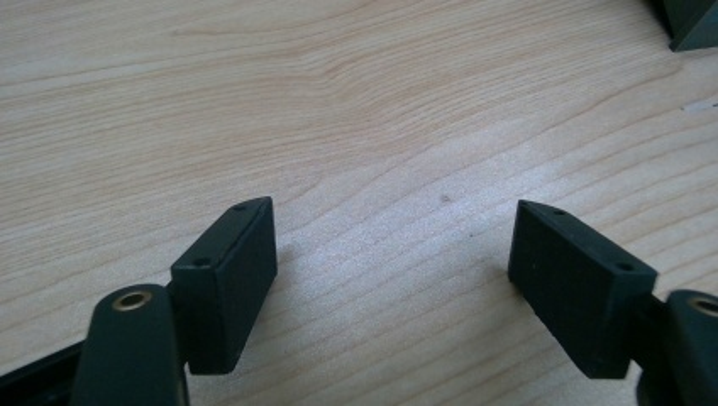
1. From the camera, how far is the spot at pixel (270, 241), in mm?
It's about 88 millimetres away.
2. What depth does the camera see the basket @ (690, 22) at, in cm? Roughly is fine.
That's 15 centimetres.
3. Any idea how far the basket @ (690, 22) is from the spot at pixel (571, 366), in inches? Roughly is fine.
Around 6 inches, point to point.
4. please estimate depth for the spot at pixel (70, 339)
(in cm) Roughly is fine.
Depth: 10 centimetres.
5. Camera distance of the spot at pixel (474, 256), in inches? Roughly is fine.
Roughly 4 inches.
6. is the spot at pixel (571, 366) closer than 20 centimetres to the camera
Yes
